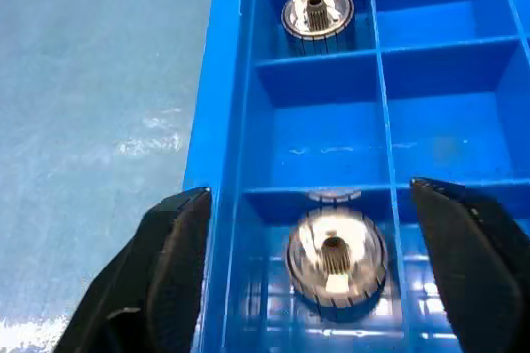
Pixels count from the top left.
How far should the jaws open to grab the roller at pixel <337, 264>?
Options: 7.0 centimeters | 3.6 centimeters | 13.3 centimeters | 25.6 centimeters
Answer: 3.6 centimeters
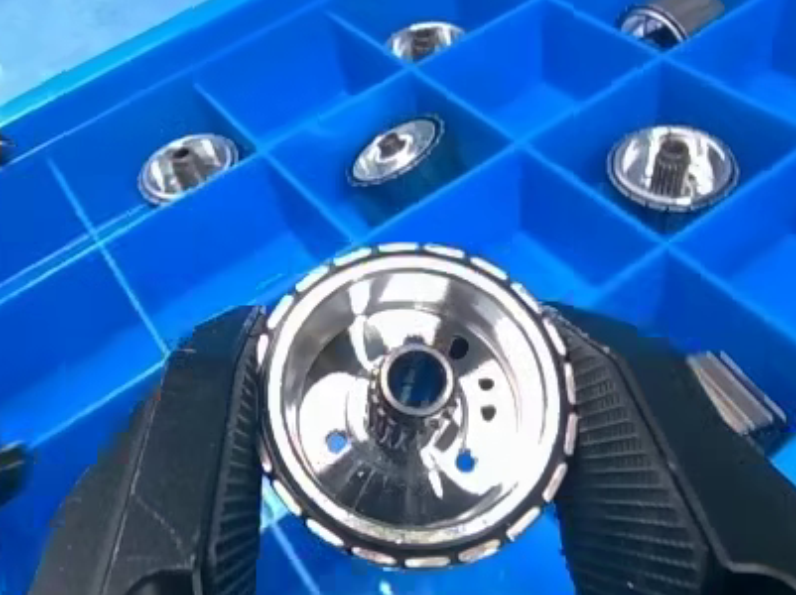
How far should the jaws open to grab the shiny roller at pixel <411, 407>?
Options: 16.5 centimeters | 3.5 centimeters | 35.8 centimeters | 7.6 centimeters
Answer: 3.5 centimeters
